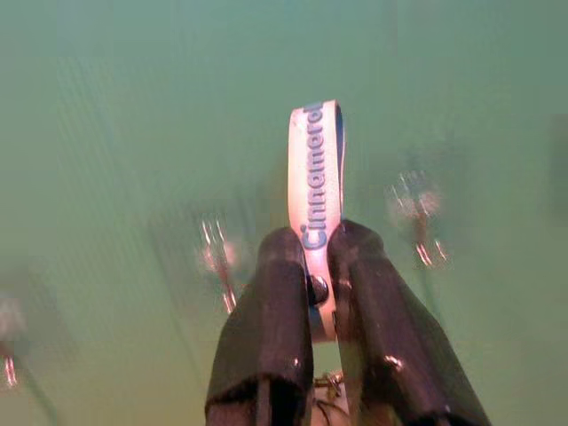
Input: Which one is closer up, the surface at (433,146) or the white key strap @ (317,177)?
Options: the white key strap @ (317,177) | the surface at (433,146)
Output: the white key strap @ (317,177)
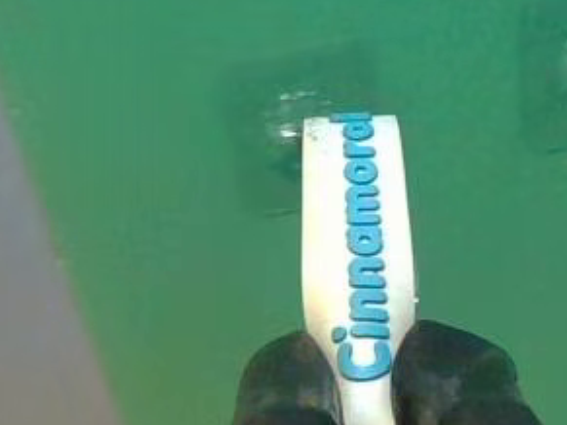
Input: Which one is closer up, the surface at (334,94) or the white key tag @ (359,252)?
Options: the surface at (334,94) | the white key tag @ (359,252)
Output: the white key tag @ (359,252)
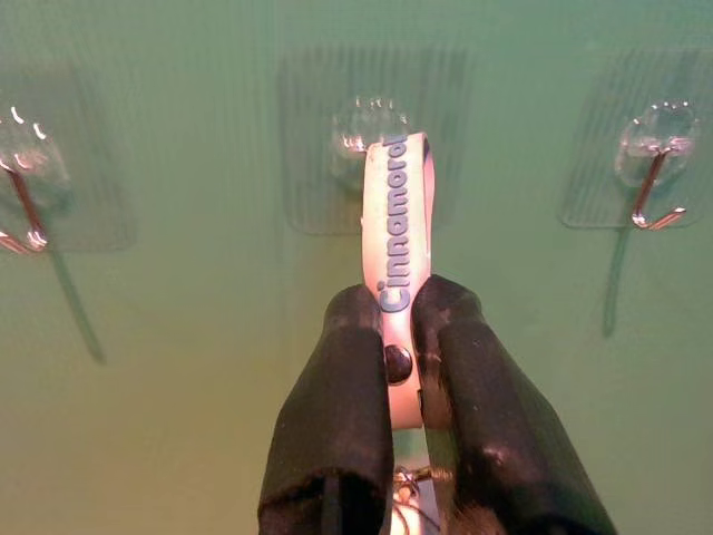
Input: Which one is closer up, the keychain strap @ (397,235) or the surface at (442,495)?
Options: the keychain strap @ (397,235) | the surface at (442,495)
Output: the surface at (442,495)
